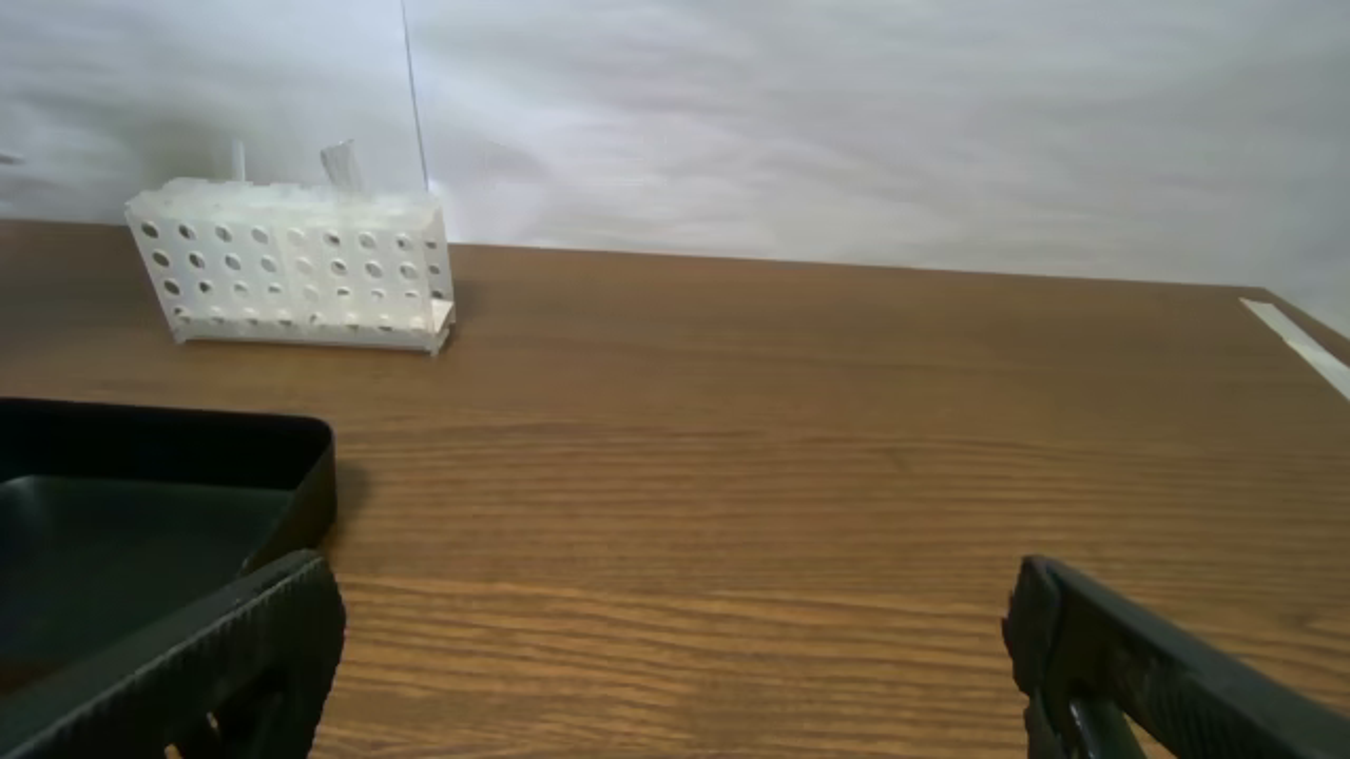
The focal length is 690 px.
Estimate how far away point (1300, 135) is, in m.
0.547
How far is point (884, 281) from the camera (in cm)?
60.4
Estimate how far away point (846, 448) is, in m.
0.404
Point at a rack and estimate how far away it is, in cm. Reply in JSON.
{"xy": [290, 268], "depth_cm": 43.6}
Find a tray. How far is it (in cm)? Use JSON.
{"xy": [146, 517], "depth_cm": 32.5}
